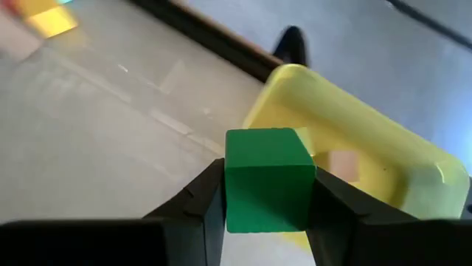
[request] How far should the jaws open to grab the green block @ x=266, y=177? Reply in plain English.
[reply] About 3.1cm.
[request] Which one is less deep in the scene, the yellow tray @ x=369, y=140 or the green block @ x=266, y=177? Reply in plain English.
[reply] I'd say the green block.
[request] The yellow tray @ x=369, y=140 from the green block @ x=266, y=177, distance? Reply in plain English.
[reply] Best guess: 19.5cm.
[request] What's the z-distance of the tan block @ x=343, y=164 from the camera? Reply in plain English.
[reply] It's about 22.3cm away.
